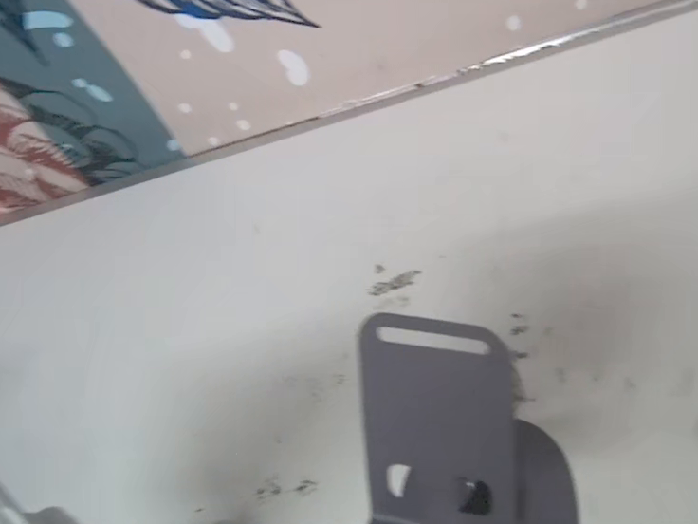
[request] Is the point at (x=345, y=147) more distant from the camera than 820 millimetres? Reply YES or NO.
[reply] NO
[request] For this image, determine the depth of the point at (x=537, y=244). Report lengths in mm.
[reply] 349 millimetres
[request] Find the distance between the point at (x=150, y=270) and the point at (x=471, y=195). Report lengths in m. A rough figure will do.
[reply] 0.22 metres
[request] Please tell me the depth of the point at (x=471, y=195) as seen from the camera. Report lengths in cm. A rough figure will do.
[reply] 39 centimetres
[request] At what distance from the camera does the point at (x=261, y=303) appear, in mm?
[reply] 408 millimetres
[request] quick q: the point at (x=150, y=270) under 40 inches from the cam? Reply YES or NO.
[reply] YES
